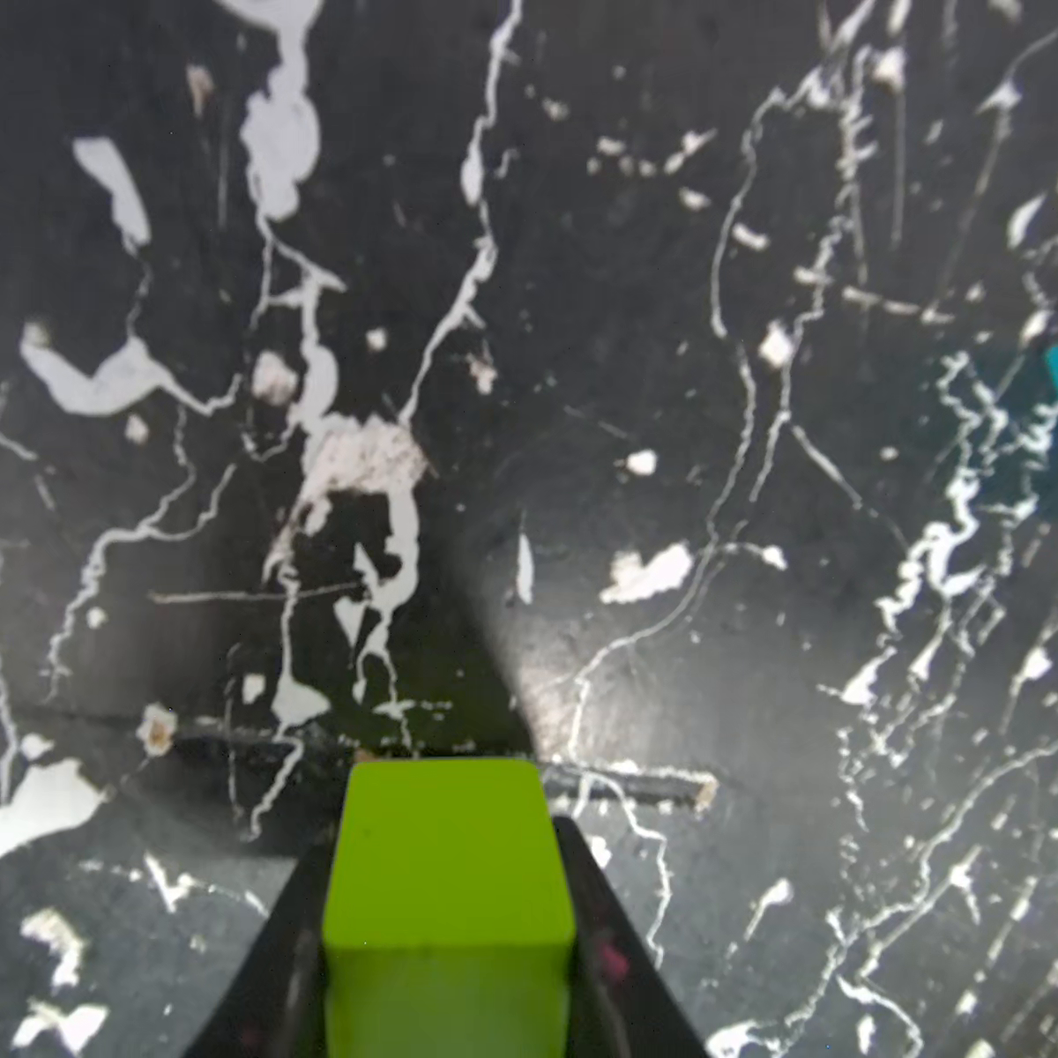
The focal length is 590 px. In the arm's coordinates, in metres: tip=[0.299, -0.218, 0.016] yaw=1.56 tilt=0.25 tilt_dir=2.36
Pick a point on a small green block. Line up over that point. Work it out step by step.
Small green block: pixel (449, 926)
Where the gripper would land: (447, 854)
Error right in the picture ≈ -0.003 m
Error up in the picture ≈ 0.014 m (as if seen from straight overhead; perspective puts the point's pixel below the landing spot)
Picture right, in the arm's axes = (cos(yaw), sin(yaw)) = (cos(1.56), sin(1.56)) = (0.011, 1.000)
Picture up, in the arm's axes = (-sin(yaw), cos(yaw)) = (-1.000, 0.011)
Move = error right * picture right + error up * picture up = -0.003 * (0.011, 1.000) + 0.014 * (-1.000, 0.011) = (-0.014, -0.003) m
Goal = tip + move = (0.299, -0.218) + (-0.014, -0.003) = (0.285, -0.221) m
Distance to move = sqrt((-0.014)^2 + (-0.003)^2) = 0.014 m
Already lined up (within 0.02 m)? 0.014 < 0.02, so yes
